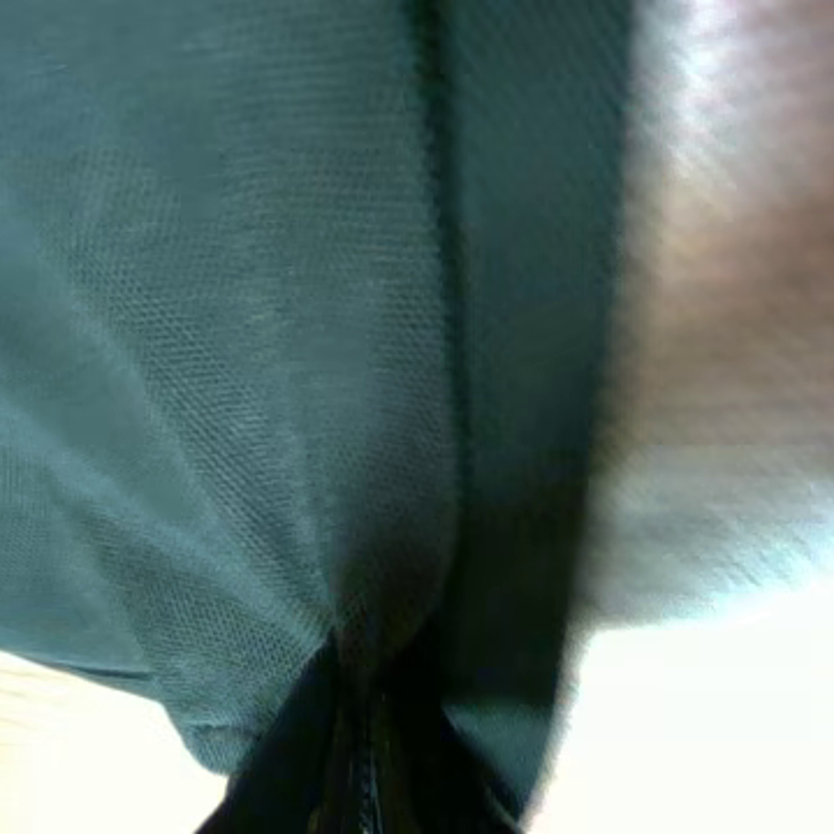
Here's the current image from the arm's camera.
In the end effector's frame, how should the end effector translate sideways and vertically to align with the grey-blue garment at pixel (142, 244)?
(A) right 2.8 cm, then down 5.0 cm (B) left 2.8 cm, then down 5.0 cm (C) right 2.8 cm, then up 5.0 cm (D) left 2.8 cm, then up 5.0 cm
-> D
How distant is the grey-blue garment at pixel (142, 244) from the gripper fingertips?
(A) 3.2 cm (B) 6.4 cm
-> B
